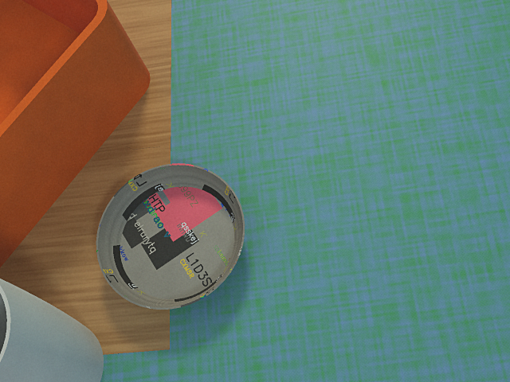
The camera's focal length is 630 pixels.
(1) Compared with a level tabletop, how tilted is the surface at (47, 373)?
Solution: 89 deg
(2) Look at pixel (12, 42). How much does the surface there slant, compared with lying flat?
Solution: 0 deg
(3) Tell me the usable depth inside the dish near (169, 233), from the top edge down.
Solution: 0.014 m
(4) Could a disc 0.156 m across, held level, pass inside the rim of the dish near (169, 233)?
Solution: nope
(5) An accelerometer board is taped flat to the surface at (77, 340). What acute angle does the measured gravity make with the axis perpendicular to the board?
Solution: 87 deg
